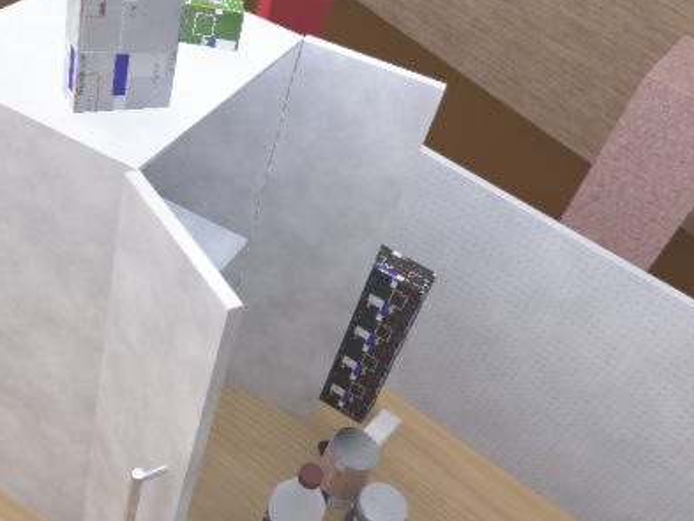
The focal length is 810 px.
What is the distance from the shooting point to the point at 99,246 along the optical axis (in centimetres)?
73.3

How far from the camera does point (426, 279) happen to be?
3.866 feet

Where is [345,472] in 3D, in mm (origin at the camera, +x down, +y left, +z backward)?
(301, 2, -1141)

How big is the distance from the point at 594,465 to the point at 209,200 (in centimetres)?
87.0

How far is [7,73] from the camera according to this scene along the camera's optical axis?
2.372ft

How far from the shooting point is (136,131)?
0.71m

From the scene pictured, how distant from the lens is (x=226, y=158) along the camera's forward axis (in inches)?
41.93

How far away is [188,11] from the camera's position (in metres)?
0.83

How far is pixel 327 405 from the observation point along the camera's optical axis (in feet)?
4.43

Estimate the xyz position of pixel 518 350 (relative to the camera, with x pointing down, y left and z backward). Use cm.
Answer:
(16.2, -30.5, -147.3)

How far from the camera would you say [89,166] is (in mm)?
686
